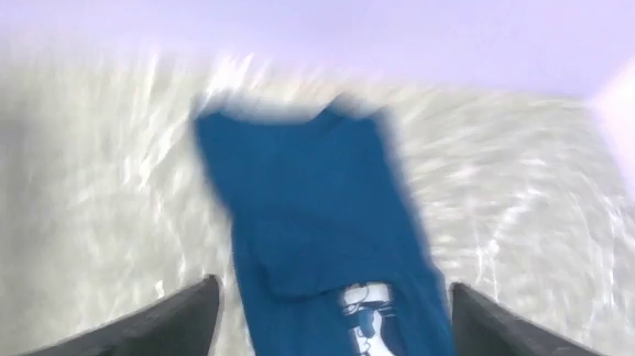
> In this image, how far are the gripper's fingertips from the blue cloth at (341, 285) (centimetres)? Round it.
30
